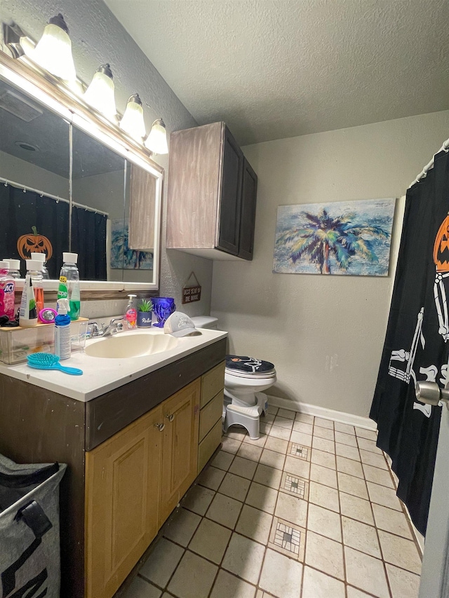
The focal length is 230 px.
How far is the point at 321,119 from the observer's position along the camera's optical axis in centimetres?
169

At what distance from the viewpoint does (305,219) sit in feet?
6.19

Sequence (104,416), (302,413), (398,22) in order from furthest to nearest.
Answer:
(302,413) → (398,22) → (104,416)

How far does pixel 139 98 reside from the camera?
117 centimetres

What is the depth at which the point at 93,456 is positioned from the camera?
1.94 ft

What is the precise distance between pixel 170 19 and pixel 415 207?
163cm

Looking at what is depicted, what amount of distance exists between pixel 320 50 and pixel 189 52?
70 cm

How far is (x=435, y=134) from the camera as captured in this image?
1.55 m

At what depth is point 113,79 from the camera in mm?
1102

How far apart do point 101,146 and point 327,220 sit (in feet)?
5.22

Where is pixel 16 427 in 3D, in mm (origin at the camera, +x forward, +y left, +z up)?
(675, 615, -382)

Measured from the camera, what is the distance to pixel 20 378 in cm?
65

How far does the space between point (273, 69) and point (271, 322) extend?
1.71 metres

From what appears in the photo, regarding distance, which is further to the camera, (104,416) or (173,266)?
(173,266)

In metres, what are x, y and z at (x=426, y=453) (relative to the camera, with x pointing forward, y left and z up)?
(0.93, -0.82, -0.63)

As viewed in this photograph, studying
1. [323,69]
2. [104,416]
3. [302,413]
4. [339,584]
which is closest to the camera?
[104,416]

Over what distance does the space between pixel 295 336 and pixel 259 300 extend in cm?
45

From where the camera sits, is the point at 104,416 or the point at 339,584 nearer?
the point at 104,416

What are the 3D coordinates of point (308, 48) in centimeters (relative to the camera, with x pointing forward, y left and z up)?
(119, -44, 131)

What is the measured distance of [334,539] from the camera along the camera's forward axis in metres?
1.01

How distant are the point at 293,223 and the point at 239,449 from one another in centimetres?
176

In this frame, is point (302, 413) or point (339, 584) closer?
point (339, 584)

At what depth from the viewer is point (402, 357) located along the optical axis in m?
1.28
